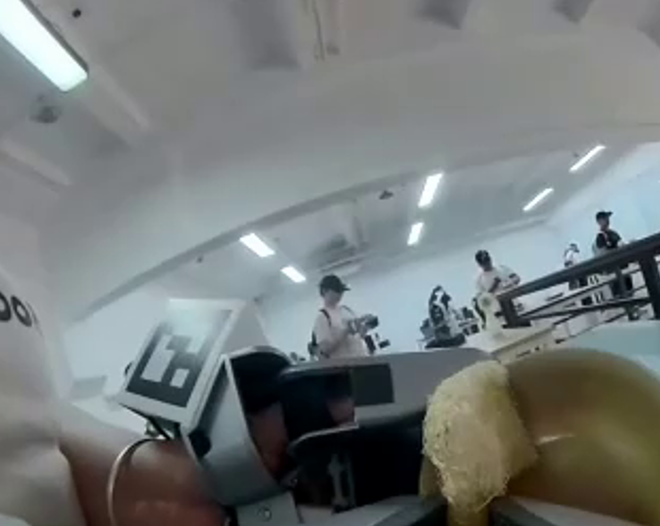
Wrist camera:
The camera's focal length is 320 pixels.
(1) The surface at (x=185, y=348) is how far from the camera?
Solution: 0.17m
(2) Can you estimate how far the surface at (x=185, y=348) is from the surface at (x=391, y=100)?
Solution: 3.30m
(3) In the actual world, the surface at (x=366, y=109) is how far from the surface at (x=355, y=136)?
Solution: 0.29m
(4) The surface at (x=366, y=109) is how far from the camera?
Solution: 3.03m
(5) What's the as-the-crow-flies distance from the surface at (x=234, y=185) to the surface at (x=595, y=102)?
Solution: 4.01m
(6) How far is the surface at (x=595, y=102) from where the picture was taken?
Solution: 2.85m
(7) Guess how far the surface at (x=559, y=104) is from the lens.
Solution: 2.89m
